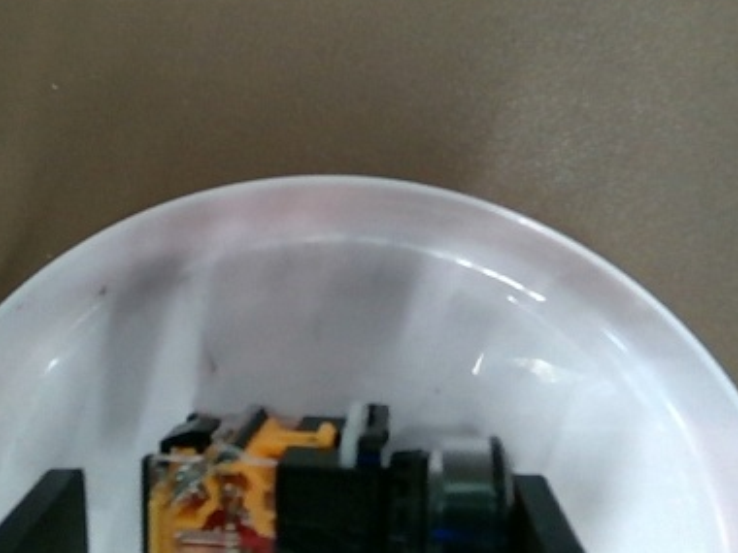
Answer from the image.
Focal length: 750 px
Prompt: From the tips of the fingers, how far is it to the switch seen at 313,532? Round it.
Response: 3 centimetres, roughly.

